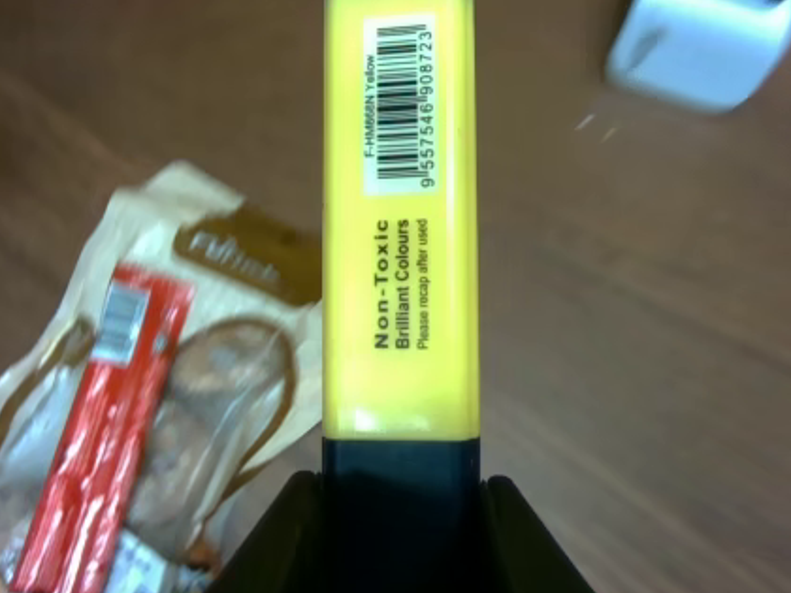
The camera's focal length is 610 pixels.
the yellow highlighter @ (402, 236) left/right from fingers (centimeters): 0.1 left
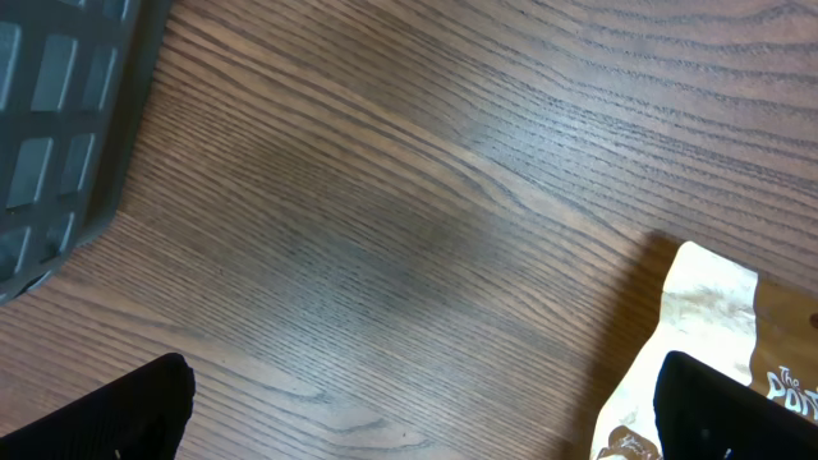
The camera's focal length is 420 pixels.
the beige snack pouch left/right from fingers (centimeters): 16.9 right
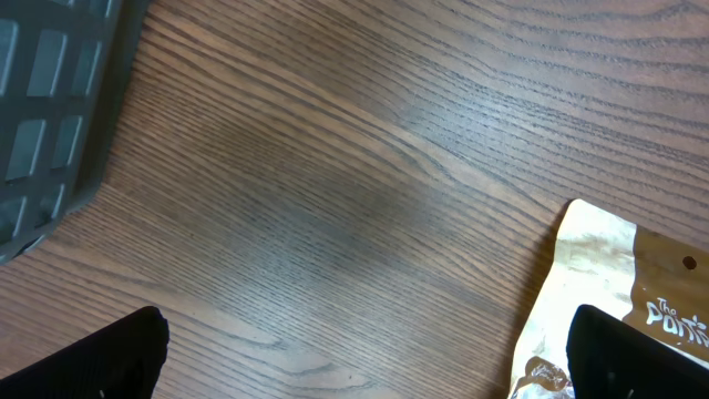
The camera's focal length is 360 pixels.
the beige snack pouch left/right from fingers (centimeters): 16.9 right
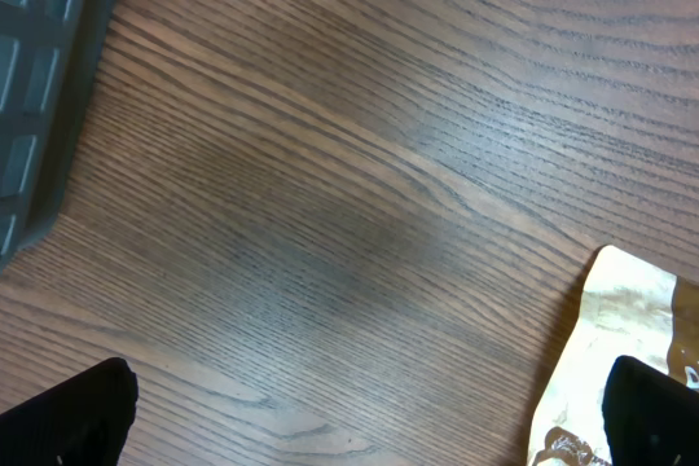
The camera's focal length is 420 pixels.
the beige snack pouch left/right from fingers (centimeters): 16.1 right
